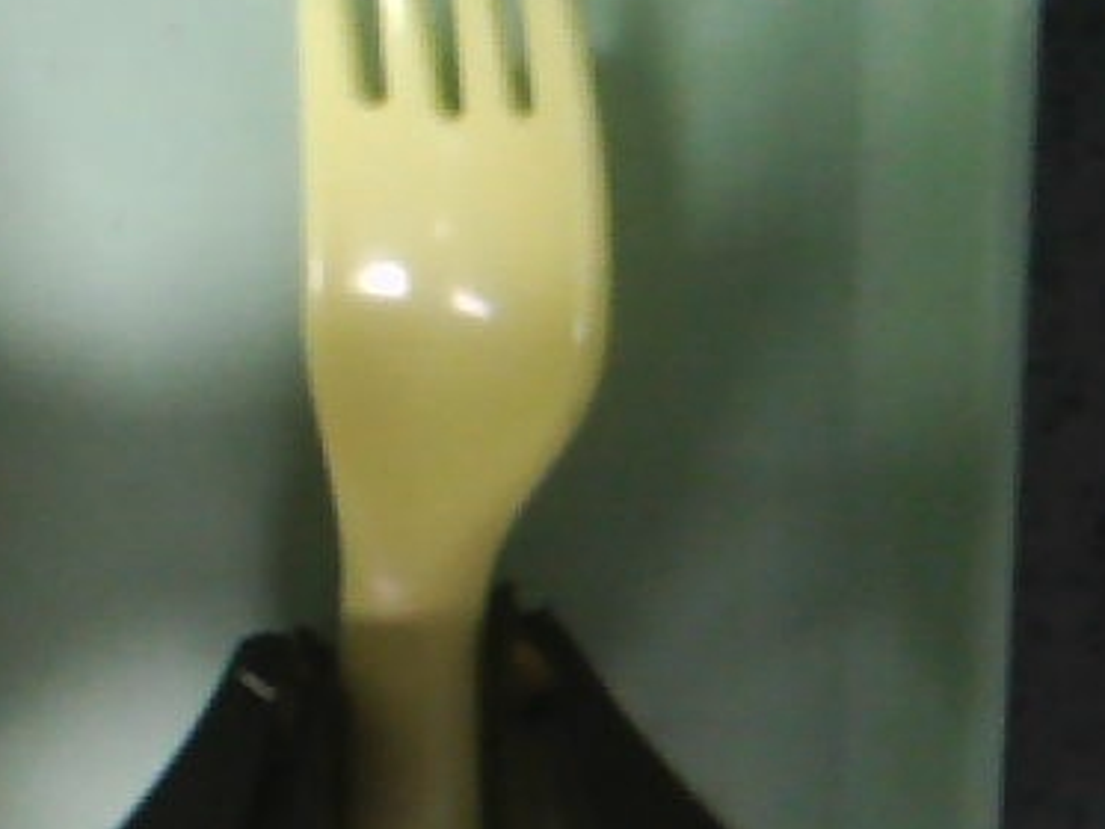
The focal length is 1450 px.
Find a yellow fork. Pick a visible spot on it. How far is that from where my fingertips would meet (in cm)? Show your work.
Where the fingertips would meet: pixel (416, 744), depth ≈ 11.7 cm
Yellow fork: pixel (457, 267), depth ≈ 10.9 cm
Ahead = object depth - fingertip depth = 10.9 - 11.7 = -0.8 cm
Right of the fingertips ≈ 0.3 cm
Down from the fingertips ≈ -3.8 cm
Straight-line distance = √(ahead² + right² + down²) = √((-0.8)² + 0.3² + (-3.8)²) = 3.9 cm
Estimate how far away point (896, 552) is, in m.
0.125
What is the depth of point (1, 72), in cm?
12.1
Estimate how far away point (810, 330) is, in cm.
12.2
